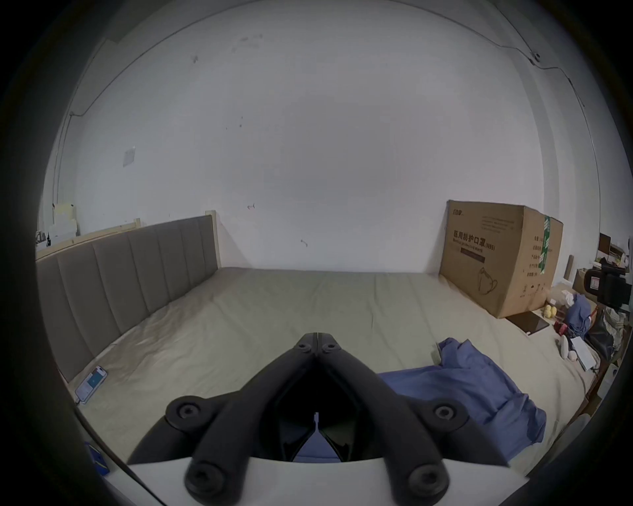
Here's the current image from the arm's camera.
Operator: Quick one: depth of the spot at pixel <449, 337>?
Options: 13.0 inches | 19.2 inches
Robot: 19.2 inches
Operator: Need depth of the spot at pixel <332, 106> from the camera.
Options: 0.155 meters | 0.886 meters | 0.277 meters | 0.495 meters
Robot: 0.886 meters
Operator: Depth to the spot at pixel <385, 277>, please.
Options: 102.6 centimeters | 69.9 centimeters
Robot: 102.6 centimeters
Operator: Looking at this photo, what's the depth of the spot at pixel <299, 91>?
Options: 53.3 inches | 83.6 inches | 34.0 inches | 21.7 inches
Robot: 34.0 inches
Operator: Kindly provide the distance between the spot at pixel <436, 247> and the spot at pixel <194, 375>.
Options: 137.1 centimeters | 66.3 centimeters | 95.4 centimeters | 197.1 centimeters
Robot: 137.1 centimeters
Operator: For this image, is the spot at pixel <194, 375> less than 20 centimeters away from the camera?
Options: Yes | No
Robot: No
